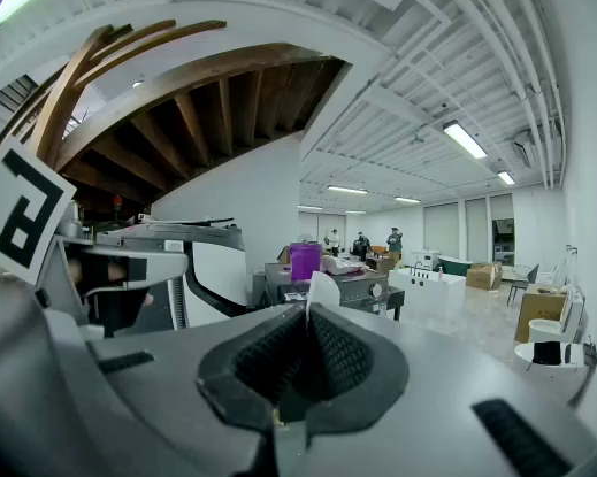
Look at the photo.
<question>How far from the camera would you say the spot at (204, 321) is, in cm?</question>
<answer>Approximately 69.4 cm</answer>
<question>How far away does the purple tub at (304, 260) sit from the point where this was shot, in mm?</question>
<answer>Approximately 812 mm</answer>
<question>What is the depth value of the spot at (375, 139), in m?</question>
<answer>Approximately 2.351 m</answer>
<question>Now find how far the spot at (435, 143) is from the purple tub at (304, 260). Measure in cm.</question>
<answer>Approximately 299.0 cm</answer>
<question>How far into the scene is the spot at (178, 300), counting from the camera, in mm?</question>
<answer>Approximately 642 mm</answer>
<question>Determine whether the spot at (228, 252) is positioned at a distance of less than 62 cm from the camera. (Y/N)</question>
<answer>N</answer>
